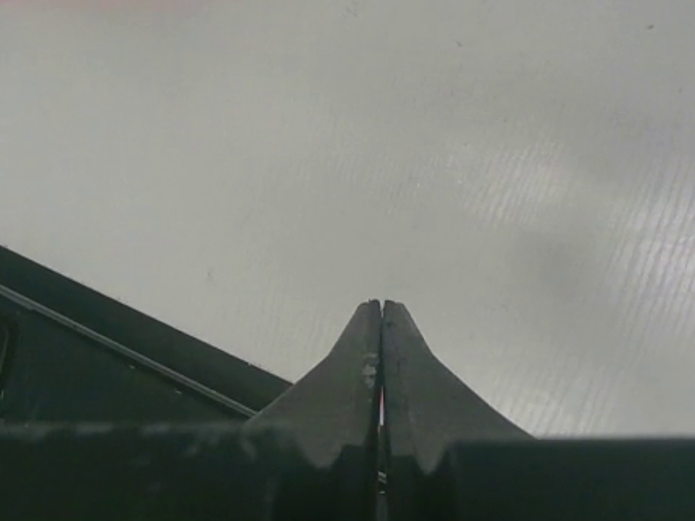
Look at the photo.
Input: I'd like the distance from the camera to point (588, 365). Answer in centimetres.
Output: Point (588, 365) sits about 33.6 centimetres away.
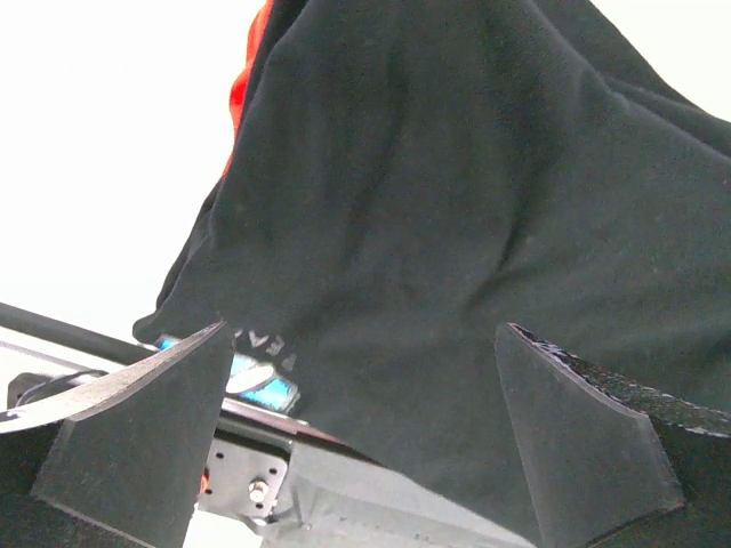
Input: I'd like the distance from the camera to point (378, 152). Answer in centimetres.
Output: Point (378, 152) sits about 16.3 centimetres away.
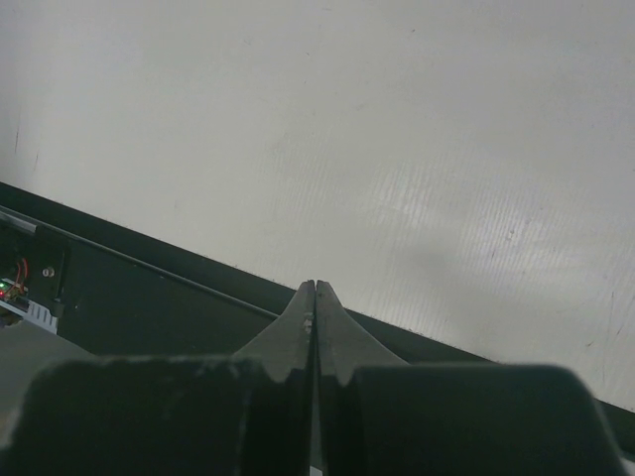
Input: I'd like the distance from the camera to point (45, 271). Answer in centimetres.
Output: Point (45, 271) sits about 47.7 centimetres away.
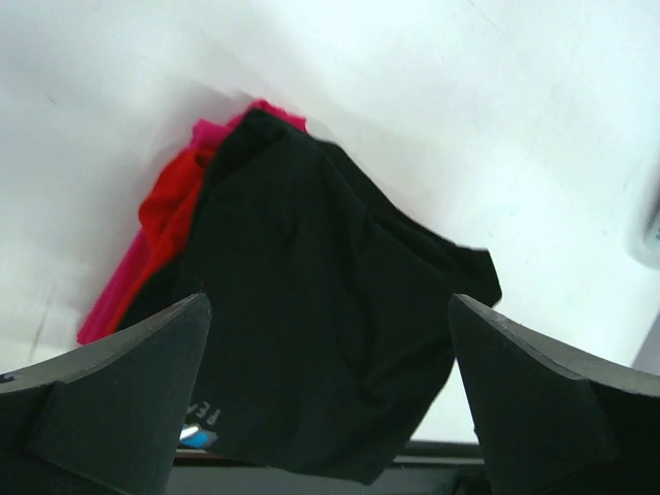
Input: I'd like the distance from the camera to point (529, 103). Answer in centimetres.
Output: Point (529, 103) sits about 42.5 centimetres away.
